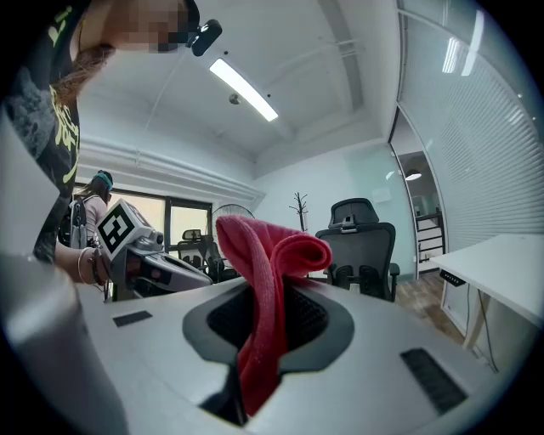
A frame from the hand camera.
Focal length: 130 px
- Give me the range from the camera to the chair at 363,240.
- 0.70 m
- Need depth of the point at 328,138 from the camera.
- 2.36 m
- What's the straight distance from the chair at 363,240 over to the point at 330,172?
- 1.93 m
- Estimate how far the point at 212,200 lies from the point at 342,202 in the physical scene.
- 2.51 m
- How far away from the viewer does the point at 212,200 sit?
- 2.61 m
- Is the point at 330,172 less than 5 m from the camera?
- yes
